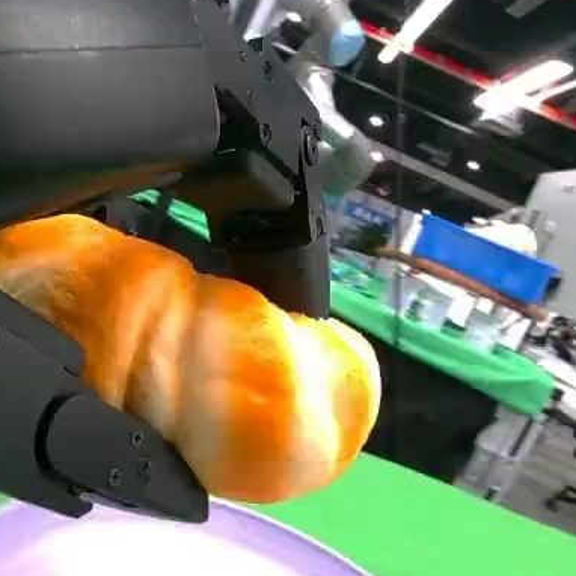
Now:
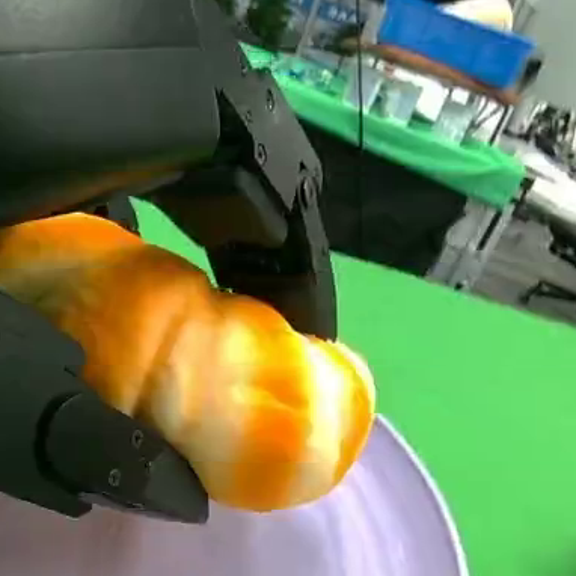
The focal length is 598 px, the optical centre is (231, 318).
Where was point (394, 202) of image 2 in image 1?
[426, 402]
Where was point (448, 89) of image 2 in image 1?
[475, 298]
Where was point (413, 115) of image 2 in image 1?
[445, 322]
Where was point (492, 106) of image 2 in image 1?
[515, 315]
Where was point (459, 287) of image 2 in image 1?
[490, 493]
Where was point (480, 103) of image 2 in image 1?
[502, 311]
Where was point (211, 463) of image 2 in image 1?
moved
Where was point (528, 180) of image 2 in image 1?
[558, 391]
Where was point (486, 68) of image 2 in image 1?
[511, 284]
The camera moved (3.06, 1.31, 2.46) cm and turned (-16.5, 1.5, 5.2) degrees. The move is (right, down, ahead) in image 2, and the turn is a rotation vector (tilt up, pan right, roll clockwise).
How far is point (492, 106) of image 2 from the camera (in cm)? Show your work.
Same point in image 1: (515, 315)
Lens distortion: small
With the camera's turn undone = (515, 315) rotated by (16.5, -1.5, -5.2) degrees = (500, 112)
Disparity in x = 500 − 492 = 8 px, too small to triangulate
Depth ≈ 95.0 cm
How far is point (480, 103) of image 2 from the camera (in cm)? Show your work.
Same point in image 1: (502, 311)
Lens distortion: small
With the camera's turn undone = (502, 311) rotated by (16.5, -1.5, -5.2) degrees = (487, 109)
Disparity in x = 487 − 480 = 7 px, too small to triangulate
Depth ≈ 90.1 cm
